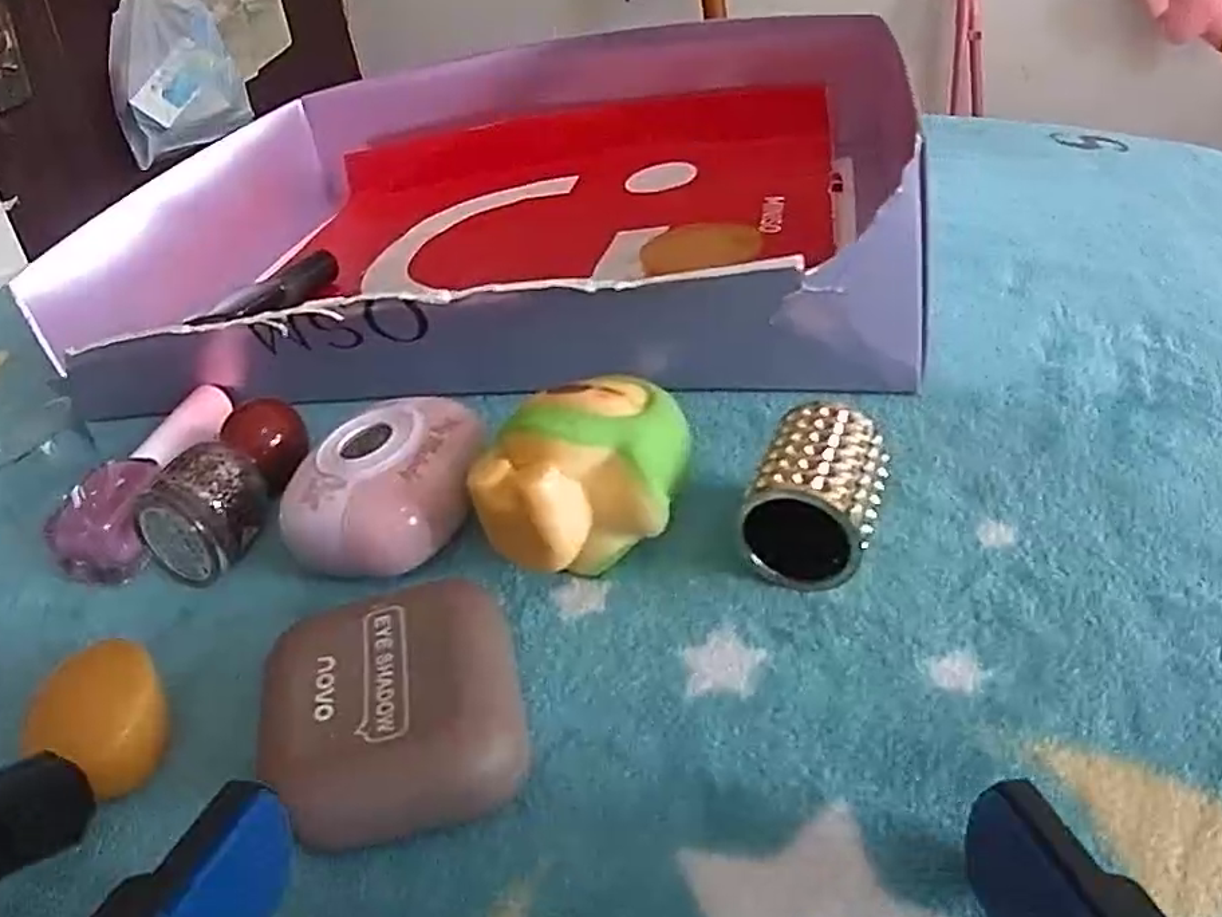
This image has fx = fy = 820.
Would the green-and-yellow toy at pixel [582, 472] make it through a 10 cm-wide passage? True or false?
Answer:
True
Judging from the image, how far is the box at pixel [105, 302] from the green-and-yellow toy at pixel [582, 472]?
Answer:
About 26 cm
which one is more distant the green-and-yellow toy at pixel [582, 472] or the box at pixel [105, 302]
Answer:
The box
